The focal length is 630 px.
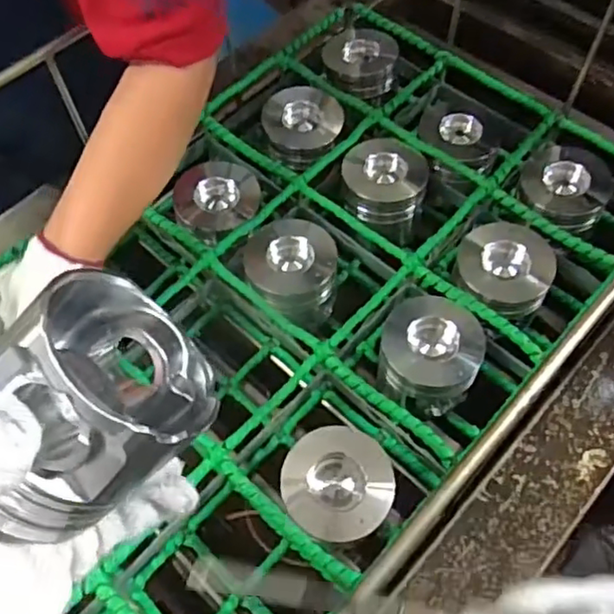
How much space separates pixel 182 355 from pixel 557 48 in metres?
0.807

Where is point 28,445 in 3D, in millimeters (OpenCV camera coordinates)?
(-112, 56, 255)

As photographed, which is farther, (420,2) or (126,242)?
(420,2)

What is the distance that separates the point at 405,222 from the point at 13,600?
0.552 metres

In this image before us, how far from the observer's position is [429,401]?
611 millimetres

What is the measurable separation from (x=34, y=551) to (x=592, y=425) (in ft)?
1.671

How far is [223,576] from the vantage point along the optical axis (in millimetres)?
578

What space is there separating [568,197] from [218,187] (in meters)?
0.381

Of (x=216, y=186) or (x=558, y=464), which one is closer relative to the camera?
(x=558, y=464)

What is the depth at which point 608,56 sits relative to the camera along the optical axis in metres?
0.872

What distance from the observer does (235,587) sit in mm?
571

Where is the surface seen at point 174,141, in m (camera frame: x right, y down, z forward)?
(-0.113, -0.141, 0.539)

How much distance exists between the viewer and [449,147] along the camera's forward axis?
0.744 metres

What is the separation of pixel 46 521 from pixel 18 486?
0.161 ft

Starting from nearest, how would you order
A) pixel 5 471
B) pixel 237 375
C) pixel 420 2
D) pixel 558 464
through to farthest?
1. pixel 5 471
2. pixel 558 464
3. pixel 237 375
4. pixel 420 2

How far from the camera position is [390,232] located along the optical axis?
727 mm

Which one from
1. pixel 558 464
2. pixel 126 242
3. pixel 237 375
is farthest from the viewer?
pixel 126 242

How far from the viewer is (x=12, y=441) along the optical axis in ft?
0.825

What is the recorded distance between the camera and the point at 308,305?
0.650 m

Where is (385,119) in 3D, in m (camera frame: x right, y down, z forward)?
(0.088, -0.211, 0.711)

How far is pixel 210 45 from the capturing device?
20.59 inches

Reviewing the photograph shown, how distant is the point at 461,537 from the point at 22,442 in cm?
42.1

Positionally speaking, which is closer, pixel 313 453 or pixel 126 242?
pixel 313 453
